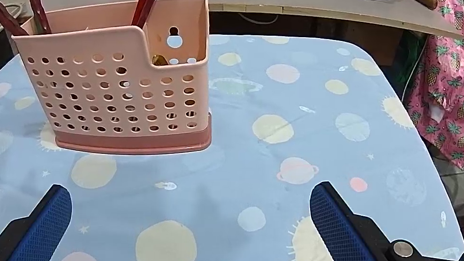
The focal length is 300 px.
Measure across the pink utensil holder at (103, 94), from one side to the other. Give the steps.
Physical size ≈ 15.8 cm
Edge pixels: (109, 3), (119, 154)
Size in pixels = √((119 - 109)² + (154 - 3)²) = 151 px
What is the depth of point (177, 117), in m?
0.285
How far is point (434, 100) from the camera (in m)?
0.609
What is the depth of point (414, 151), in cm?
27.7
